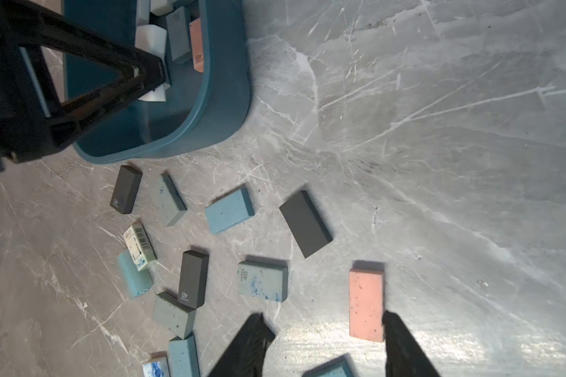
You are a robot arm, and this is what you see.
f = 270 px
Horizontal and vertical move so the jaws point at the tub at (223, 66), in inches? No need to be exact. Just the number. Positive means right and up.
Answer: [-3, 3]
In a straight line, how far is the pink eraser at (367, 302) from the fingertips, in inches? No need to be exact. Just the number.
Answer: 4
Tell me the along-axis distance from the gripper's tips to the tub at (223, 66). Answer in inches. No need to be exact. Just the number.
Answer: 6
